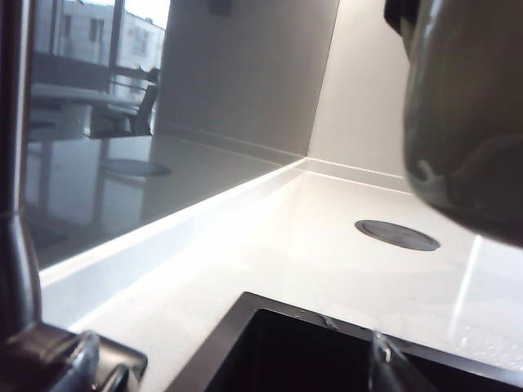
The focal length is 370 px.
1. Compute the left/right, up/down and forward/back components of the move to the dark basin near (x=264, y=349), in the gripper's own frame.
0.3cm to the right, then 24.8cm down, then 19.8cm forward
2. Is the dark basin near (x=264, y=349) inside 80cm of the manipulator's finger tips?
yes
